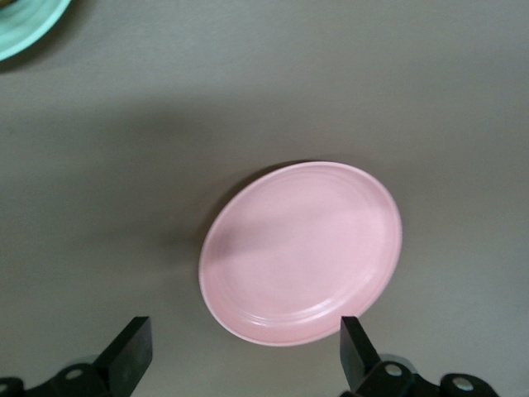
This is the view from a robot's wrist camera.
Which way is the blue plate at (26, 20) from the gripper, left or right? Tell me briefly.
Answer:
Easy: left.
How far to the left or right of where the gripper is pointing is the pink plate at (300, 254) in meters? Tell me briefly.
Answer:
0.043 meters to the right or so.
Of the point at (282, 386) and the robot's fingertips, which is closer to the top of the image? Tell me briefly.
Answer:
The robot's fingertips are nearer the top of the image than the point at (282, 386).
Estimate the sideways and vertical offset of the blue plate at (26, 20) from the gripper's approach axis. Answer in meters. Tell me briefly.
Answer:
Move 0.135 meters to the left and 0.169 meters up.
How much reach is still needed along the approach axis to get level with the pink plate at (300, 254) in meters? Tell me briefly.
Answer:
Estimated 0.157 meters.
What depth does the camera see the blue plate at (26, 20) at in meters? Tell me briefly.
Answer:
I'd say 0.193 meters.
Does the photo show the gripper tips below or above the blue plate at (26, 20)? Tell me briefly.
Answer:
The gripper tips appear below the blue plate at (26, 20) in the photo.
